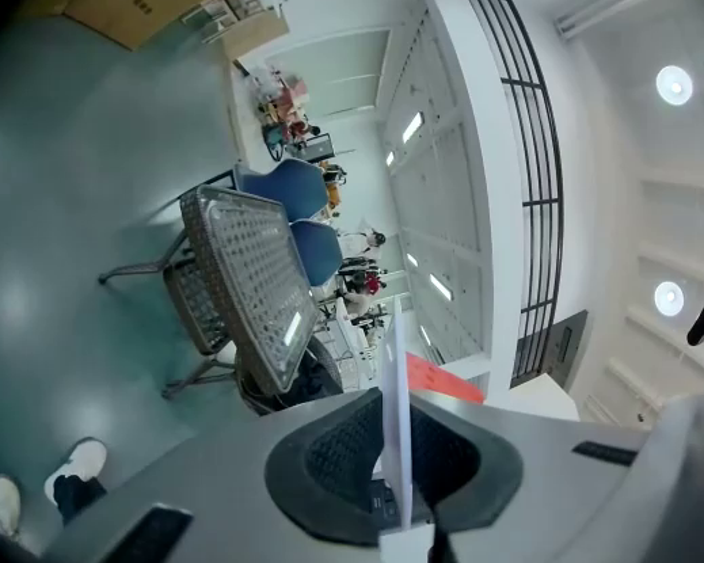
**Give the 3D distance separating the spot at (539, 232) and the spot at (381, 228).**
approximately 5.68 meters

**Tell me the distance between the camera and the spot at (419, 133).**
approximately 3.59 meters

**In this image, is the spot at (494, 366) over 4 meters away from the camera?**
nope

